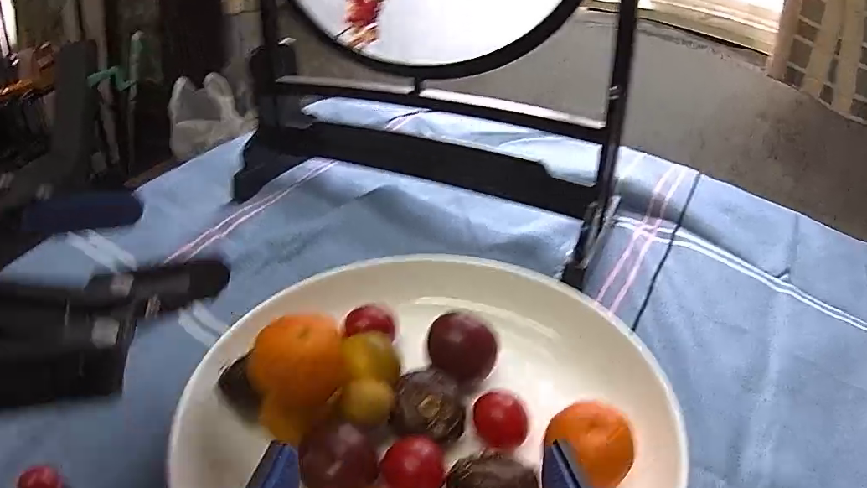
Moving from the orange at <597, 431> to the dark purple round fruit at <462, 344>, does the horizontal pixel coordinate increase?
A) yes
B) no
B

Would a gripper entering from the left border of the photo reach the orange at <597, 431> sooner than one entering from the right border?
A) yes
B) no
B

